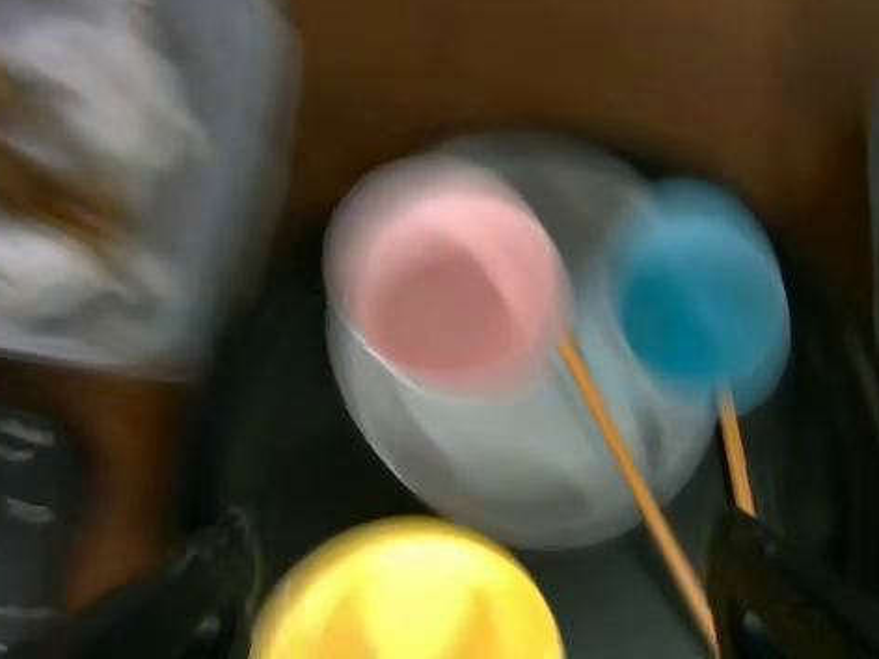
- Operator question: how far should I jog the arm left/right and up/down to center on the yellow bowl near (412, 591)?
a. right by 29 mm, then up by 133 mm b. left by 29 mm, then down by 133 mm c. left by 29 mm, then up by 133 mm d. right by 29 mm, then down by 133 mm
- b. left by 29 mm, then down by 133 mm
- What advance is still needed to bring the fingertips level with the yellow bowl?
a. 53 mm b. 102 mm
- b. 102 mm
